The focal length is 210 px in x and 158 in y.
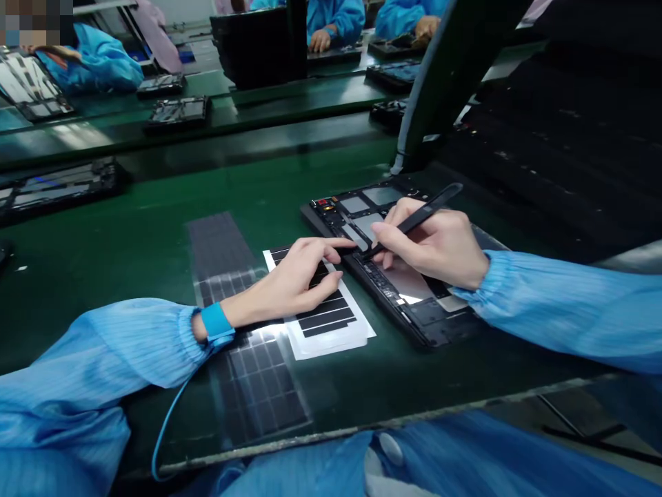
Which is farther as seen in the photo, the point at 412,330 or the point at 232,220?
the point at 232,220

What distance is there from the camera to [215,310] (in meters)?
0.182

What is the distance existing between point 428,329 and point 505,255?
0.100 m

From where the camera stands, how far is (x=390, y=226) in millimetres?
194

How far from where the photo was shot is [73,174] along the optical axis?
33.2 centimetres

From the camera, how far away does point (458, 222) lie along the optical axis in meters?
0.180

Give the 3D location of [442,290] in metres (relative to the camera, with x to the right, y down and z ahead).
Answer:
(0.101, 0.052, 0.228)

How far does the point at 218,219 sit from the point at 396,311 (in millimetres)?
275

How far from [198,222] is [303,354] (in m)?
0.268

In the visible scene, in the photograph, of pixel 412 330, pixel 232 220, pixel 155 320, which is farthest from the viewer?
pixel 232 220

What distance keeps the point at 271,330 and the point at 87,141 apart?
1.128 meters

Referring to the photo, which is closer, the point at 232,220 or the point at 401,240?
the point at 401,240

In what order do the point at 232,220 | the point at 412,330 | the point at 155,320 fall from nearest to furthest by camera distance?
the point at 155,320 < the point at 412,330 < the point at 232,220

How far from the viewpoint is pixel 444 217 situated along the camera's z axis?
7.06 inches

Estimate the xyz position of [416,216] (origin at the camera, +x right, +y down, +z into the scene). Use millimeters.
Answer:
(64, -32, 184)

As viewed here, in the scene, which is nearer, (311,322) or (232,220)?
(311,322)

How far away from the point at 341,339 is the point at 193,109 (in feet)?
2.655

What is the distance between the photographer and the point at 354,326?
21.4cm

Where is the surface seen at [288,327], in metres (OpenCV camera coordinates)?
(-0.043, 0.104, 0.209)

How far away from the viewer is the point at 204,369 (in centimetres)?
18.0

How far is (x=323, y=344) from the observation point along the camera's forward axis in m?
0.202

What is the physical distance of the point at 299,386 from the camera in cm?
18.4

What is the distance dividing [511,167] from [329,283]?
0.891 ft
